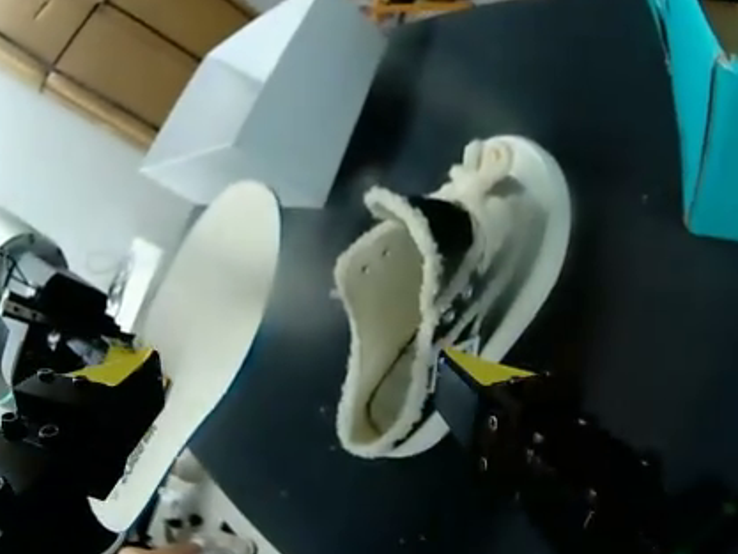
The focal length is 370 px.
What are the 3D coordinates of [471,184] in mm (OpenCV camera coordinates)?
(67, -57, 231)

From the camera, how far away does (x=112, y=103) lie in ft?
3.290

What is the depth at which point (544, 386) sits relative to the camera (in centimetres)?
8.0

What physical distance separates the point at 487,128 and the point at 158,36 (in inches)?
54.50

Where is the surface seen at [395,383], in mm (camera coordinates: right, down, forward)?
(21, 79, 273)

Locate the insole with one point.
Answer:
(202, 319)

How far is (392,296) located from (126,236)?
1.414 m

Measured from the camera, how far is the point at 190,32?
1.126m

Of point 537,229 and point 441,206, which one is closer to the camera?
point 441,206

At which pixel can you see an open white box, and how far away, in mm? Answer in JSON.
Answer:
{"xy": [266, 98], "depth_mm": 354}

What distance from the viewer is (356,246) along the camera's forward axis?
0.244 meters

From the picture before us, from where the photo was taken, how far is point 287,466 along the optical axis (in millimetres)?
333

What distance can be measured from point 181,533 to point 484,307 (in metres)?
1.956

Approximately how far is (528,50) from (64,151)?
1.485m

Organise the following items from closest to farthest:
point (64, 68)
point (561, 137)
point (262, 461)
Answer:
point (561, 137) → point (262, 461) → point (64, 68)

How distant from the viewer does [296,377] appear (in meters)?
0.371

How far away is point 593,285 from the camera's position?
0.773 feet

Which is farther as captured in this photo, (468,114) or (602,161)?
(468,114)

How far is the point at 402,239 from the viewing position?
0.819 ft
